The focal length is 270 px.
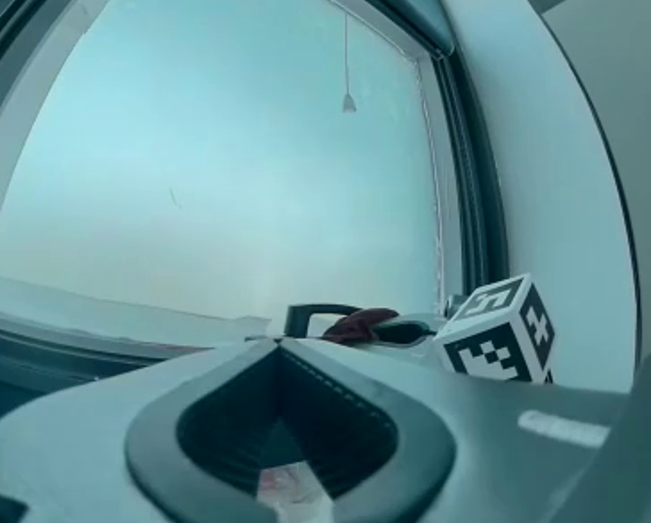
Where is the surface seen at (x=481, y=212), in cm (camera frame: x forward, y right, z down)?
(55.3, 33.7, -9.3)

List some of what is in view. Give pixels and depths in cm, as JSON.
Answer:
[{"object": "cloth", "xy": [362, 323], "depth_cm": 30.8}]

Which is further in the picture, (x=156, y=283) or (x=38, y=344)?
(x=156, y=283)

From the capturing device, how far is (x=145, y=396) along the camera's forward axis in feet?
0.209

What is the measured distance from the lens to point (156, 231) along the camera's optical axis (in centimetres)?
24.8

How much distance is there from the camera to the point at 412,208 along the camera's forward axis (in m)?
0.538

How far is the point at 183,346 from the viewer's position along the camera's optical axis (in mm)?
259

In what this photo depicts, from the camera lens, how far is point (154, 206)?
0.807ft

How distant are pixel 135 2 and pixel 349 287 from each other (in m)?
0.533

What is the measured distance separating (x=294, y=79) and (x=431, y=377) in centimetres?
44.6

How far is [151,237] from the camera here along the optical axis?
0.244 m

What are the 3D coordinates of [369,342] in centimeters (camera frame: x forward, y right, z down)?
(29.4, 4.7, 8.7)

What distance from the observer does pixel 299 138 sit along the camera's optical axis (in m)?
0.373

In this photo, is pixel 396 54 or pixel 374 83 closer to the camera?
pixel 374 83

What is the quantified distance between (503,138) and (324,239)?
53.7cm

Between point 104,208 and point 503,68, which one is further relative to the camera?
point 503,68

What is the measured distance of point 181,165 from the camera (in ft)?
0.868

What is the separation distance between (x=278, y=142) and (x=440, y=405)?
14.10 inches
